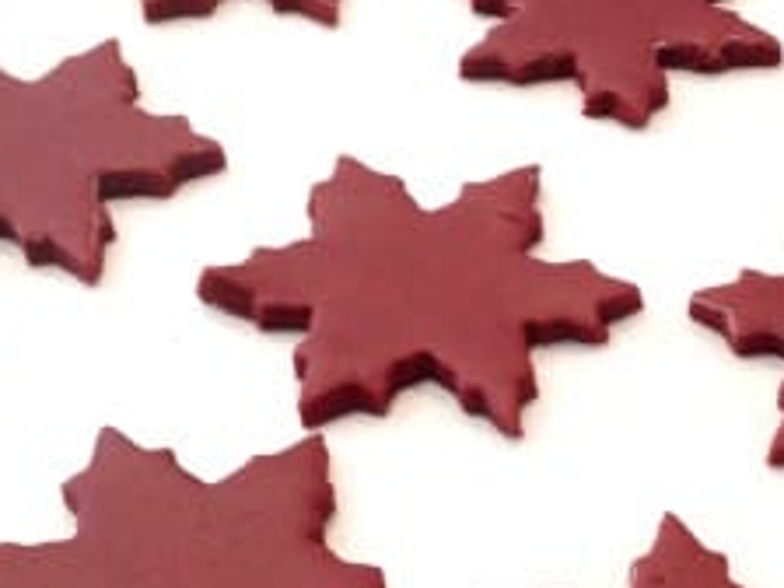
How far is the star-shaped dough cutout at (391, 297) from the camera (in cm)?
70.2
